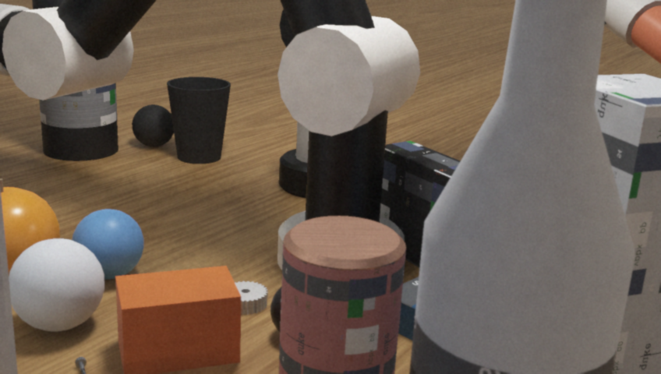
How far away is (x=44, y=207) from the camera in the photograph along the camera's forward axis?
62.3cm

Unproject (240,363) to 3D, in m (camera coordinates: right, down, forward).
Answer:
(-0.061, 0.120, 0.541)

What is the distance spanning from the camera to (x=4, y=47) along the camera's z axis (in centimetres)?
75.6

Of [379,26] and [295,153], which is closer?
[379,26]

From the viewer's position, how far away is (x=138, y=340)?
51.2 cm

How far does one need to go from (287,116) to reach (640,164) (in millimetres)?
791

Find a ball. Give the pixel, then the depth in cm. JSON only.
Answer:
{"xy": [56, 284], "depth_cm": 53.5}

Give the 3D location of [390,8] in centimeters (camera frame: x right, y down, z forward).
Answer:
(18.8, -56.0, 249.9)

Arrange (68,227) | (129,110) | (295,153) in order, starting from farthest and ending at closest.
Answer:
1. (129,110)
2. (295,153)
3. (68,227)

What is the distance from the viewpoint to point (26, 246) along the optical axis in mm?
601

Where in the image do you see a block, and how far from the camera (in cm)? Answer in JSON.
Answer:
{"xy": [178, 320], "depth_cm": 51.7}

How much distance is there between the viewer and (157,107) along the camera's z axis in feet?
3.21

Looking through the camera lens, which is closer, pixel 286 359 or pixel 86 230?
pixel 286 359

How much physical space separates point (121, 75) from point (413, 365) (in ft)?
1.91

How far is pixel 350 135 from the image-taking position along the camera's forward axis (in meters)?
0.62

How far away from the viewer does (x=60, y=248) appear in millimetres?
549

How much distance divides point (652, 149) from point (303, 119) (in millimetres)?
278

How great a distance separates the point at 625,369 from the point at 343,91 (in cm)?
27.5

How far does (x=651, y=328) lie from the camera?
46.9cm
